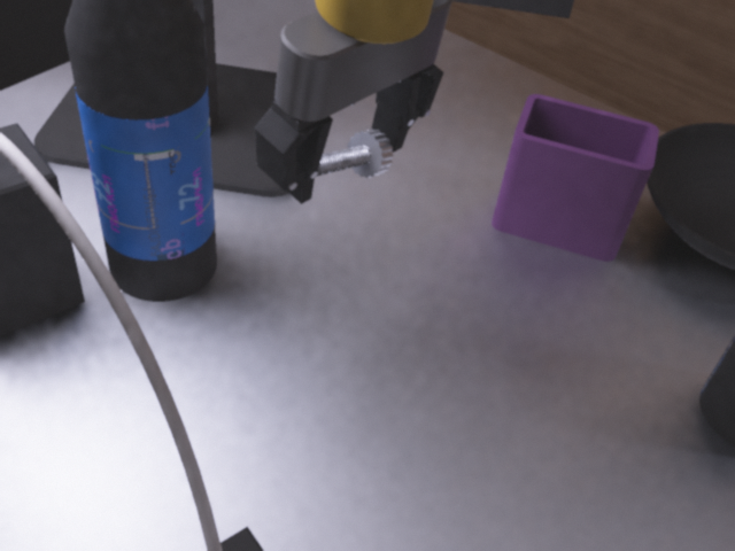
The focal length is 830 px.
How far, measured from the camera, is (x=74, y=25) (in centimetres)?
44.3

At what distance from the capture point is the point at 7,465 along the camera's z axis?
0.472m

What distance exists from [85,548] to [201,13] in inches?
14.97

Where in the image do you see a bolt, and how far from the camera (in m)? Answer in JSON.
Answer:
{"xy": [361, 155], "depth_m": 0.497}

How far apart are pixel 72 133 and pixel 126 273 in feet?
0.607

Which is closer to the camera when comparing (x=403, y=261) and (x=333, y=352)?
(x=333, y=352)

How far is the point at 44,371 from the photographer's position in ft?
1.708

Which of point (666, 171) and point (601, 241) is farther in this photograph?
point (666, 171)

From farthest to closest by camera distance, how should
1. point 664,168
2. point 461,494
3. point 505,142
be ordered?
1. point 505,142
2. point 664,168
3. point 461,494

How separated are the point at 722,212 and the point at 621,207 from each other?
0.463 ft

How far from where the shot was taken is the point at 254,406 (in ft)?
1.692

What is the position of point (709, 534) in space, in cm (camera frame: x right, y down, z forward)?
(19.9, 15.1, 48.1)

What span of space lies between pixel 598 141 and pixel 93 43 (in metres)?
0.381

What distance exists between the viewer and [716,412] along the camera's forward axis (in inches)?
20.52

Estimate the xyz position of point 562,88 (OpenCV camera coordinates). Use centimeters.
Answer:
(19.1, -18.3, 81.2)

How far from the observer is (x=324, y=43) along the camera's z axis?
392 mm

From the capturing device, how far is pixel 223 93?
0.737 m

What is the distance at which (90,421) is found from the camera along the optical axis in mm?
498

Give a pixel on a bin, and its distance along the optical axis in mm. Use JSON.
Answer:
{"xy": [572, 179], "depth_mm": 600}
